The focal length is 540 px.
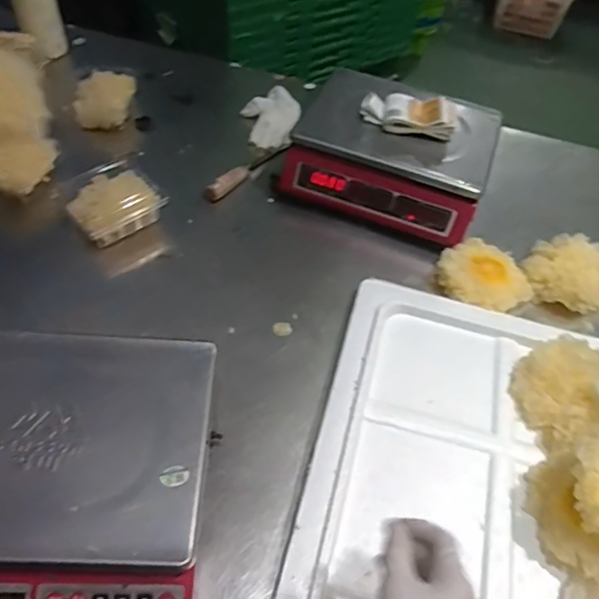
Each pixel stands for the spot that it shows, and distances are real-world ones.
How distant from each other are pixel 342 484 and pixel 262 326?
23.5cm

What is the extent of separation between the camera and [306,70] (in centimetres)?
125.9

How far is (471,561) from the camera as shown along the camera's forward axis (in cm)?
52.4

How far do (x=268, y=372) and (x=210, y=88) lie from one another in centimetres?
61.4

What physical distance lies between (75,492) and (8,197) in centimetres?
51.4

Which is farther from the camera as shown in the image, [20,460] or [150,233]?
[150,233]

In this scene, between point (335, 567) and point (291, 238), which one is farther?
point (291, 238)

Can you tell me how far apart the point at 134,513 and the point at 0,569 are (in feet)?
0.355

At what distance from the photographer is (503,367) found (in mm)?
667

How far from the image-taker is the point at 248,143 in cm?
93.9

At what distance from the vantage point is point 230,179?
86.2 cm

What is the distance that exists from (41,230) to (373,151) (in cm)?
51.0

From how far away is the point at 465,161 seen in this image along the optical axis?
0.799m

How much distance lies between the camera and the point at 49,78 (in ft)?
3.471

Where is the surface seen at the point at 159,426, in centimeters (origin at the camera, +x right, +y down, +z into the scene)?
(-13.3, 12.0, 50.7)

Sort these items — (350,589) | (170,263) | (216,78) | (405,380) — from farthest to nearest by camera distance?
(216,78), (170,263), (405,380), (350,589)

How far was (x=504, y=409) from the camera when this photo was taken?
636mm

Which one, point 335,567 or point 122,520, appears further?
point 335,567

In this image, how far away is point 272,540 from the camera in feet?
1.783

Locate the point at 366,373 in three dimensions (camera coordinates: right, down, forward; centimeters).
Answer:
(8.1, 8.9, 64.5)

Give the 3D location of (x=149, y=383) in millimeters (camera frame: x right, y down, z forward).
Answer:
(-150, 84, 534)

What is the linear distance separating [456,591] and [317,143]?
2.022ft

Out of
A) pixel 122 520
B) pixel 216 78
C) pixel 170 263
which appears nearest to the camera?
pixel 122 520
